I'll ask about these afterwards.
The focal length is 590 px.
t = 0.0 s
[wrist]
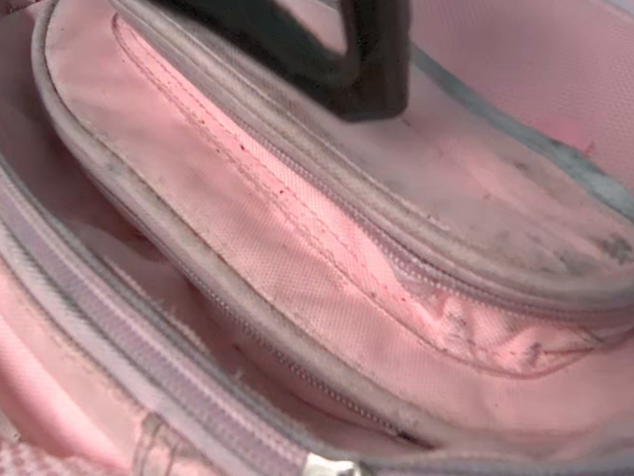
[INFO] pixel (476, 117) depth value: 153 mm
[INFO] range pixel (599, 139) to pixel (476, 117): 44 mm
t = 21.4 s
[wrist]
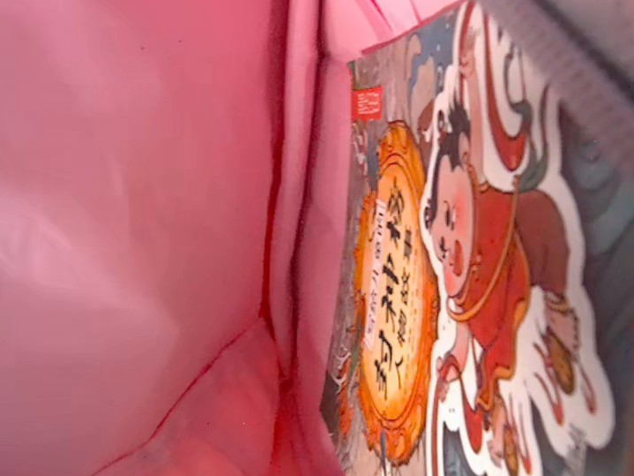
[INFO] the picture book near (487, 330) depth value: 120 mm
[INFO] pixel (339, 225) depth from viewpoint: 209 mm
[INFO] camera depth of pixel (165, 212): 235 mm
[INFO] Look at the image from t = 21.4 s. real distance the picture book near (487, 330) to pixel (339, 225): 95 mm
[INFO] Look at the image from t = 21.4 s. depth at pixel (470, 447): 125 mm
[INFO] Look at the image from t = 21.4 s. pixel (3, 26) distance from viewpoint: 205 mm
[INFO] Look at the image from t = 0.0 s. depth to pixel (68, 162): 153 mm
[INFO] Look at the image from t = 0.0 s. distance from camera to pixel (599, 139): 169 mm
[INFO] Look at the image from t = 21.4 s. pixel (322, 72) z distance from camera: 226 mm
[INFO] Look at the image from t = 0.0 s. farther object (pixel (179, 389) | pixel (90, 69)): pixel (90, 69)
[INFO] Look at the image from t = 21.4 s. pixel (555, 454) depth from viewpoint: 98 mm
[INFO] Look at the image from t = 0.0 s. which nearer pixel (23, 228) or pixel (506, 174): pixel (23, 228)
